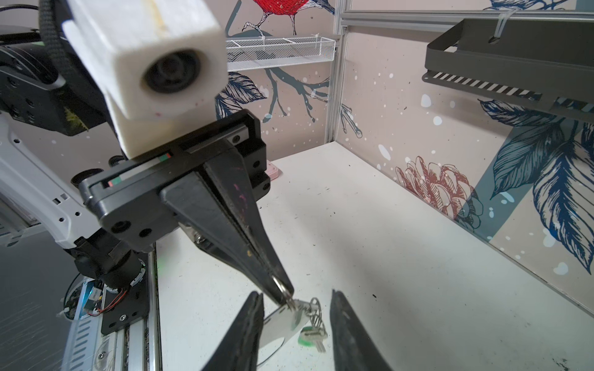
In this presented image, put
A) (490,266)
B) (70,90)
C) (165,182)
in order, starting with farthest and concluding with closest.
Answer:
(490,266)
(70,90)
(165,182)

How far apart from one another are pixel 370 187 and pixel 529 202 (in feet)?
1.158

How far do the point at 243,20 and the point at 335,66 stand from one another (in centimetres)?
36.3

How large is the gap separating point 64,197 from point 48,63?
0.880ft

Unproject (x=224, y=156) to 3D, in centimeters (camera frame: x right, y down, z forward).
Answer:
(-4.0, -1.4, 11.8)

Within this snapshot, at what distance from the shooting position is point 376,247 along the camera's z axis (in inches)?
19.92

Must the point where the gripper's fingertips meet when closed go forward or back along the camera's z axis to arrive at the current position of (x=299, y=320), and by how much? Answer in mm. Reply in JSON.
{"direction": "forward", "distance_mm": 20}

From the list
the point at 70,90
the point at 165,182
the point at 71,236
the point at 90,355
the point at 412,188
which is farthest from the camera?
the point at 412,188

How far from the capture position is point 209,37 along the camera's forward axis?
0.204 ft

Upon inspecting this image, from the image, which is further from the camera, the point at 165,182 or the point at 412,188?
the point at 412,188

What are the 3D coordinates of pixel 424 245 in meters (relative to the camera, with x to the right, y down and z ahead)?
(0.313, 0.146, 0.509)

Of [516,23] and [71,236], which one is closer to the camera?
[71,236]

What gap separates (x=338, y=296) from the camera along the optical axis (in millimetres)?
87

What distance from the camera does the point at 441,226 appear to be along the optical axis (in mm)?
556

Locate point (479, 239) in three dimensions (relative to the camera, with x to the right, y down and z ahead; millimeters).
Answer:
(491, 144, 557)

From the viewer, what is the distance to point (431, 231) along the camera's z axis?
54.4cm

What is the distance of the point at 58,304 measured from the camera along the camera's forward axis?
408 mm

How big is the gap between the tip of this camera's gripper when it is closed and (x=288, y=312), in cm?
1.9

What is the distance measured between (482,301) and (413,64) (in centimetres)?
56.4

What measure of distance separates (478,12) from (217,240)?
0.620 meters

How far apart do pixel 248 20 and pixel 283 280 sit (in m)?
0.704

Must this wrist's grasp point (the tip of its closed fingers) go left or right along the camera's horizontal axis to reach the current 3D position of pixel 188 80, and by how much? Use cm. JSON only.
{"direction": "left", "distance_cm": 3.6}

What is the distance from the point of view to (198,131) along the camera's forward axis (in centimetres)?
12.8

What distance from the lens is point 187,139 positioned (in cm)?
12.3

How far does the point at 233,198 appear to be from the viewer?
111 mm

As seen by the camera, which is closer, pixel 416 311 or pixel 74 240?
pixel 74 240

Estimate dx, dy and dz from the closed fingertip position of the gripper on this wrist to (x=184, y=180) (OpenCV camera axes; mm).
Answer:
(-56, -51, 13)
